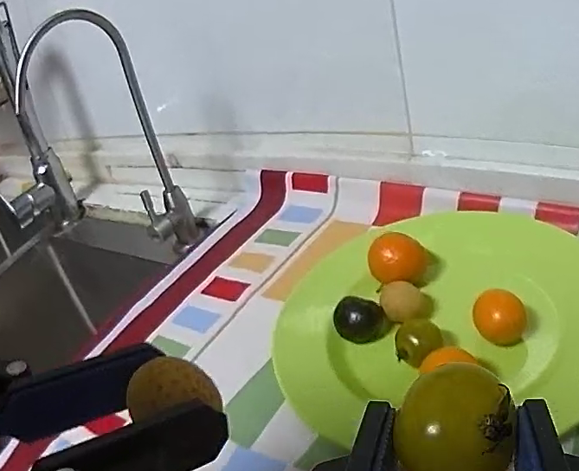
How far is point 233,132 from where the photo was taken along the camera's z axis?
56.2 centimetres

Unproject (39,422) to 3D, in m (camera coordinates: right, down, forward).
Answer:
(-0.079, 0.052, 0.141)

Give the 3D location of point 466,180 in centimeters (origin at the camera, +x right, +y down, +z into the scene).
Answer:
(14.0, -4.5, 40.7)

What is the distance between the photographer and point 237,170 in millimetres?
562

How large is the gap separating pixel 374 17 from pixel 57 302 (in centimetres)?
41.6

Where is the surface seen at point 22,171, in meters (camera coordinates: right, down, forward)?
(-0.521, -0.124, 0.924)

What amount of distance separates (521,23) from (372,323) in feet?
0.753

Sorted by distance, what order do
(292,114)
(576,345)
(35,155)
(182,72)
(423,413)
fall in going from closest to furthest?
(423,413), (576,345), (292,114), (182,72), (35,155)

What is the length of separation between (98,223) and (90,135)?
6.22 inches

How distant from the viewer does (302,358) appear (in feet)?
1.025

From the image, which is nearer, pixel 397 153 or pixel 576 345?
pixel 576 345

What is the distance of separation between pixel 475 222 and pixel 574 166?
0.294 ft

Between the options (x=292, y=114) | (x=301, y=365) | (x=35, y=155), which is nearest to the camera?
(x=301, y=365)

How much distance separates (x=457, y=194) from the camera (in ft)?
1.355

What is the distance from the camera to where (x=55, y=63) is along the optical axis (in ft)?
2.319

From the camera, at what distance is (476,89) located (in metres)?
0.377

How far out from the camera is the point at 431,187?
42.8 centimetres

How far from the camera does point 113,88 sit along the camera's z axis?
0.650m

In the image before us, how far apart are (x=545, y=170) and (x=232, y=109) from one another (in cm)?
31.8

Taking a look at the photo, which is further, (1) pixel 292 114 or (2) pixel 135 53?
(2) pixel 135 53

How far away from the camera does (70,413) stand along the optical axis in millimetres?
147

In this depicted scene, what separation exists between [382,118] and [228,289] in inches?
7.48
